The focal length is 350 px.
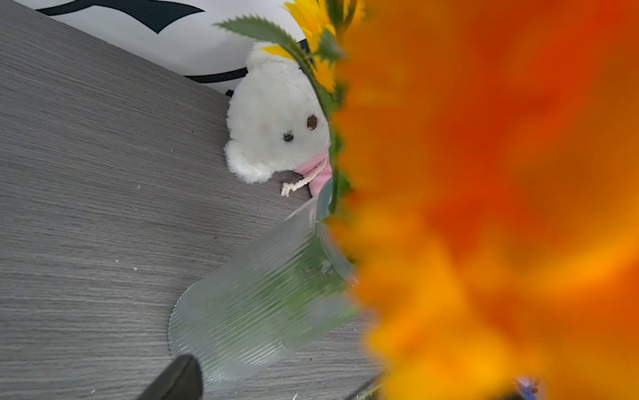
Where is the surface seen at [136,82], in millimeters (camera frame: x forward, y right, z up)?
(374, -200, 121)

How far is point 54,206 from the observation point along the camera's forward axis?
27.6 centimetres

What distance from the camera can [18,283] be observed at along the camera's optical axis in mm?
242

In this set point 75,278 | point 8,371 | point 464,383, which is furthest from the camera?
point 75,278

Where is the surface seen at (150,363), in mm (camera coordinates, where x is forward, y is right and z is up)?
(270, -127, -114)

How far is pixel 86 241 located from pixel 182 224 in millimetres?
78

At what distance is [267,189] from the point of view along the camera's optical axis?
419 mm

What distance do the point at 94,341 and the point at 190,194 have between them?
145 millimetres

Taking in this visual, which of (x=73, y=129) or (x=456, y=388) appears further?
(x=73, y=129)

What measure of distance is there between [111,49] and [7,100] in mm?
119

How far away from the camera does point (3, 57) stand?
0.991 ft

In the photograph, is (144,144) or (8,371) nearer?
(8,371)

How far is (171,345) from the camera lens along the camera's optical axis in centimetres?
27.9

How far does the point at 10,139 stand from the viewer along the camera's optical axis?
277 mm

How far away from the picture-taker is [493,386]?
0.223ft

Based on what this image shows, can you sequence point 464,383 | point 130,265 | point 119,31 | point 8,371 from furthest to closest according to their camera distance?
1. point 119,31
2. point 130,265
3. point 8,371
4. point 464,383

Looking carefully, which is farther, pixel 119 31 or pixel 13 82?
pixel 119 31

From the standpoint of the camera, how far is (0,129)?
10.89 inches

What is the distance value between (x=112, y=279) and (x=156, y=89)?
0.208 meters

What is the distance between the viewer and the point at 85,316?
0.257m

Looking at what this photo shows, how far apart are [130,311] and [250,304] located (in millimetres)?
116

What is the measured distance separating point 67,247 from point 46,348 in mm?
68

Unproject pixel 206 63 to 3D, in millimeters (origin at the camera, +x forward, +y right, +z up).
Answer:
(434, -143, 164)
